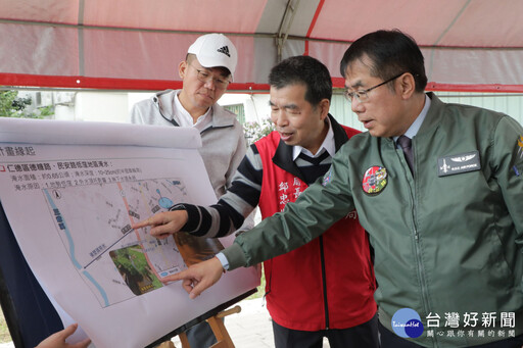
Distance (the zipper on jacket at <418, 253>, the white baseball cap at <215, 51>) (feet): 3.6
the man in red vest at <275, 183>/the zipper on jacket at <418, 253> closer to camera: zipper on jacket
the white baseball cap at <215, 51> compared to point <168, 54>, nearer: white baseball cap at <215, 51>
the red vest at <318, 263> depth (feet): 7.4
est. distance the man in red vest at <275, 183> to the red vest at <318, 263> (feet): 0.9
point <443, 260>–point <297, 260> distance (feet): 1.8
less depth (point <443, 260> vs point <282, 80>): point <443, 260>
